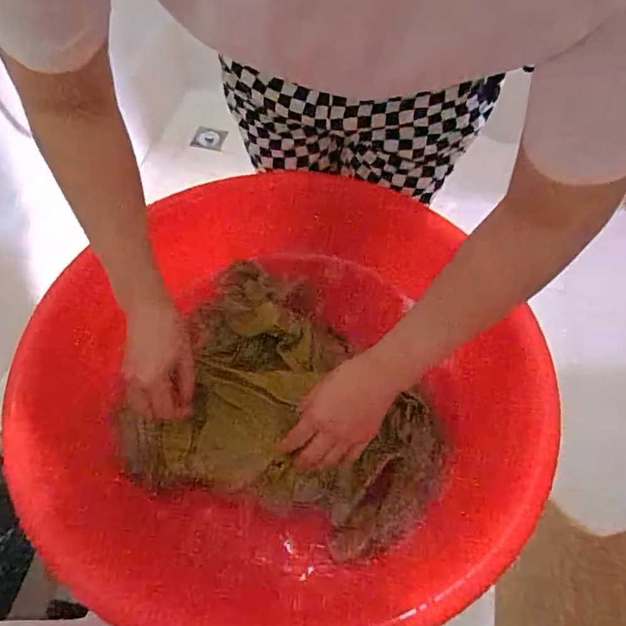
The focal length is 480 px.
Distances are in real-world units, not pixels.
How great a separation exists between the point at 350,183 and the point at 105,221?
1.159 ft

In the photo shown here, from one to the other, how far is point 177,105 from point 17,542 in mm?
1430

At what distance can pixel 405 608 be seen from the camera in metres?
0.46

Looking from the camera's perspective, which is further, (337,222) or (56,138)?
(337,222)

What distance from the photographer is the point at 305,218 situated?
0.69m

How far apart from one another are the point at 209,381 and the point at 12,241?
686 millimetres

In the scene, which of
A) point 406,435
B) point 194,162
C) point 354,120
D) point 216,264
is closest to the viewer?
point 406,435

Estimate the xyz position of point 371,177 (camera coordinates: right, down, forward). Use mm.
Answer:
(80, -186, 662)

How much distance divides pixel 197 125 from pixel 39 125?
1.30 metres

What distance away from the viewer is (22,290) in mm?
1018

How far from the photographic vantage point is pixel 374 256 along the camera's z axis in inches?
26.07

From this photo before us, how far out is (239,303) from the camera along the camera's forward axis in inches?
25.97

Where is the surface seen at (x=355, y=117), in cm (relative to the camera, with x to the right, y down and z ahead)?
(5.4, -24.4, 60.1)

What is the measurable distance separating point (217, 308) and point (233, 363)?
0.08 metres

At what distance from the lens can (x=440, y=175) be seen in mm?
654

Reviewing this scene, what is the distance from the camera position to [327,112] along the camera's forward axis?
60.8 cm

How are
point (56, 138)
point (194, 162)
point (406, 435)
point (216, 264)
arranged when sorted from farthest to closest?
point (194, 162), point (216, 264), point (406, 435), point (56, 138)

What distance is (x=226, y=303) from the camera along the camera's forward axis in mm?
656

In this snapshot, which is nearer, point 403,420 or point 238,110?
point 403,420

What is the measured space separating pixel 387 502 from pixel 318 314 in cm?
25.8

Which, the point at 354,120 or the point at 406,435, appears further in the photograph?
the point at 354,120

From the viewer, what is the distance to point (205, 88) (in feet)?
5.30

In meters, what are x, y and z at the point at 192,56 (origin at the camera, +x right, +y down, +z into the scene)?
(-0.392, -0.836, 1.570)
